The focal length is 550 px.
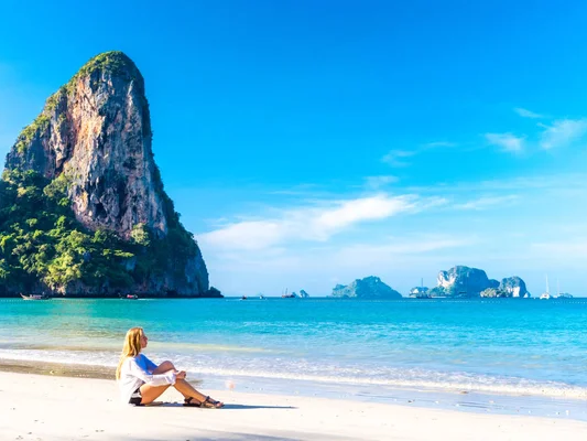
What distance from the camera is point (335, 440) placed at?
7397 mm

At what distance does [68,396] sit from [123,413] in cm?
224

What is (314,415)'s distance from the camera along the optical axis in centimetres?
921

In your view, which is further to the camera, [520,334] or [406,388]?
[520,334]

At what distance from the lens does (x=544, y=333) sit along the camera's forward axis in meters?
37.3

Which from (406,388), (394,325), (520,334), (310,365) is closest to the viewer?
(406,388)

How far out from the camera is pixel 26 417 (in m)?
8.35

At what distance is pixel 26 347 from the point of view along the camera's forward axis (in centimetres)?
2161

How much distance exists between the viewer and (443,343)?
1078 inches

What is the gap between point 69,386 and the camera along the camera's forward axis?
11.9 meters

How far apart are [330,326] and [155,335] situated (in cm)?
1555

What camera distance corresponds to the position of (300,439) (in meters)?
7.39

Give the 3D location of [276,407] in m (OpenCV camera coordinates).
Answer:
(-0.30, 3.37, 9.99)

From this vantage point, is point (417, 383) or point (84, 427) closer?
point (84, 427)

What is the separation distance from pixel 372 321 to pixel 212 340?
26.3m

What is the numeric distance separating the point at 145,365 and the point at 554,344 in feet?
80.2

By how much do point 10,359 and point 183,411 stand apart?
11.4m

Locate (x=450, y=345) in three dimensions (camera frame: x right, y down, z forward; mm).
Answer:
(7407, 5891, 26174)

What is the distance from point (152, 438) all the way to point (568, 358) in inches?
733

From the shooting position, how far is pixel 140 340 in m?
9.48

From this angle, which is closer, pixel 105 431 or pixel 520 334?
pixel 105 431

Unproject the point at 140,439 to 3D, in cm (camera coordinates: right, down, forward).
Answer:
(-198, 283, 715)

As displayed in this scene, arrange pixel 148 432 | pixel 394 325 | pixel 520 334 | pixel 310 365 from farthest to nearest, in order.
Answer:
pixel 394 325 → pixel 520 334 → pixel 310 365 → pixel 148 432
